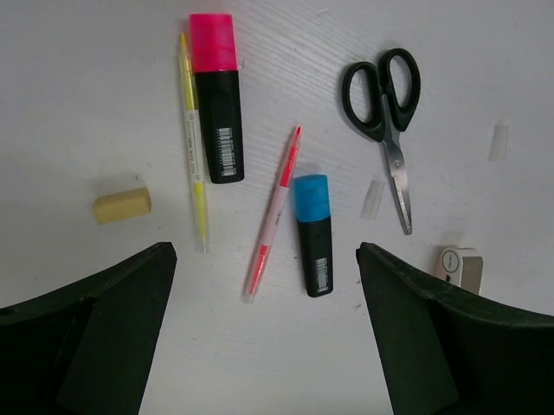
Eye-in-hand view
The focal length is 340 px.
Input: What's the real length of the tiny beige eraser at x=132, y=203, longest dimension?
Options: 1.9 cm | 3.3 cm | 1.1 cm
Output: 3.3 cm
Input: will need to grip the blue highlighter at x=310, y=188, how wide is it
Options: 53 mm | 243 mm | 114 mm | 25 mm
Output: 25 mm
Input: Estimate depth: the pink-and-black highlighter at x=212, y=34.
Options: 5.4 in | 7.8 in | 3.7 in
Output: 7.8 in
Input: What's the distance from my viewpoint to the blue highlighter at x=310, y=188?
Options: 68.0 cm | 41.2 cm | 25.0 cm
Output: 25.0 cm
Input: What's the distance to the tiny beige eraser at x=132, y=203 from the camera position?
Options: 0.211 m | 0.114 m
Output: 0.211 m
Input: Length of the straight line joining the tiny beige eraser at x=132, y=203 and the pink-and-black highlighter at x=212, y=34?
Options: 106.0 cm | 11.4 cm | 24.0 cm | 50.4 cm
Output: 11.4 cm
